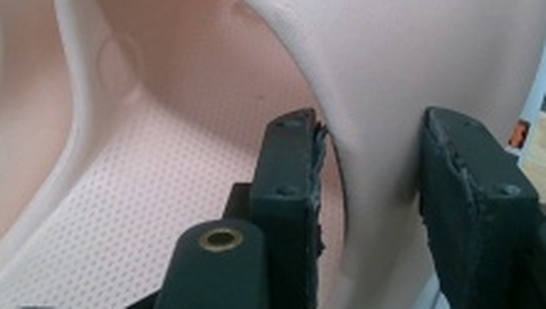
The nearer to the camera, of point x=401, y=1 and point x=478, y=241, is point x=478, y=241.
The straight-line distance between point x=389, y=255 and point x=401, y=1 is 54 millimeters.
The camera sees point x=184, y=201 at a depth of 179 millimeters.
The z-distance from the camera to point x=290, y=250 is 77 millimeters.
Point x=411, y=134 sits 109 millimeters from the camera.
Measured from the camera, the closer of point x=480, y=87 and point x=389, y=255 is point x=389, y=255.
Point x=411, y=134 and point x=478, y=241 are 39 millimeters apart.
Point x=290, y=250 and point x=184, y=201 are 106 millimeters apart.
